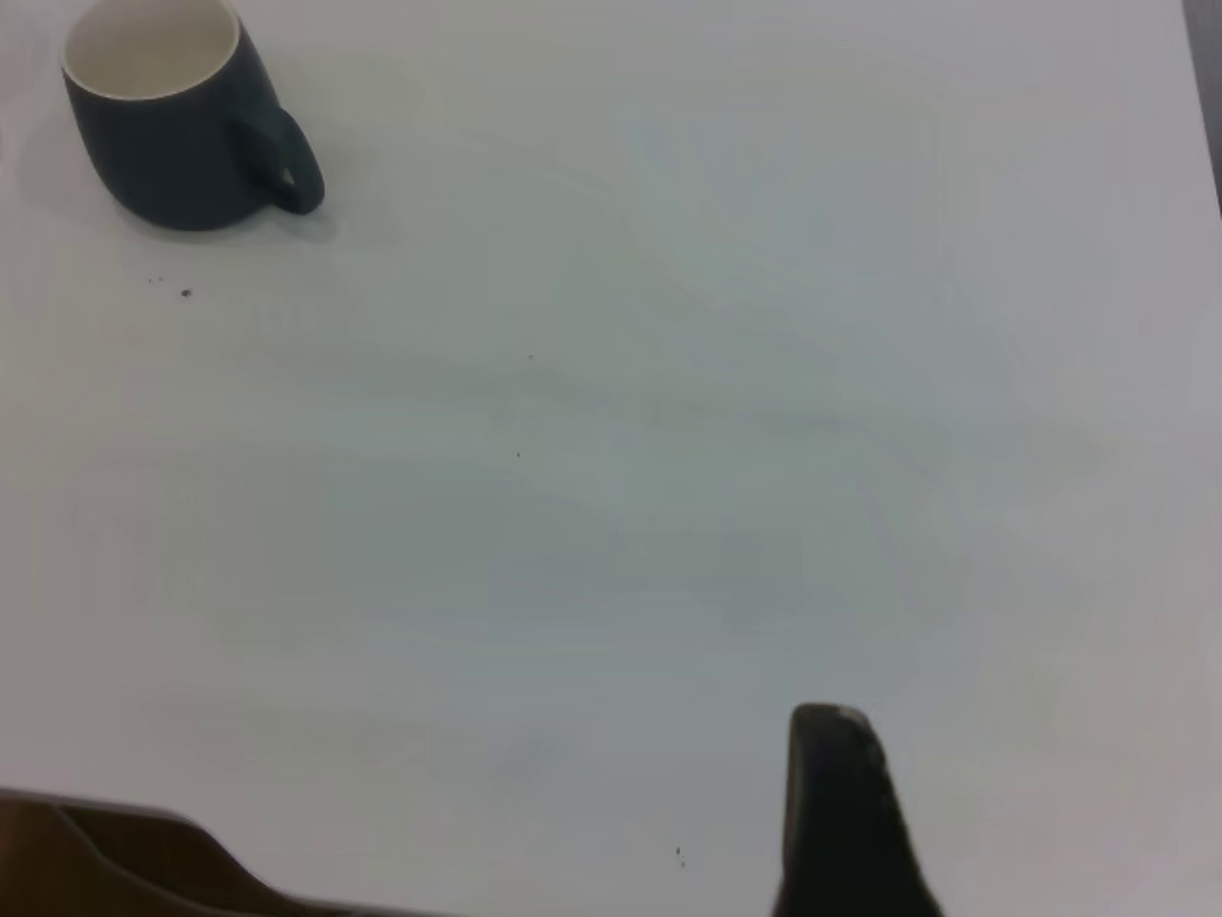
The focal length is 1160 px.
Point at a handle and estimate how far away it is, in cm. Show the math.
Position in the image: (277, 153)
Edge pixels: (255, 111), (306, 212)
Apparent size = sqrt((306 - 255)^2 + (212 - 111)^2) = 113 px
Physical size ≈ 5.7 cm
Distance from the camera = focal length * physical size / apparent size = 1160 * 5.7 / 113 = 58.5 cm
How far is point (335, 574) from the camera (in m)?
0.50
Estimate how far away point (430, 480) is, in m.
0.52
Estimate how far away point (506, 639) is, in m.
0.48
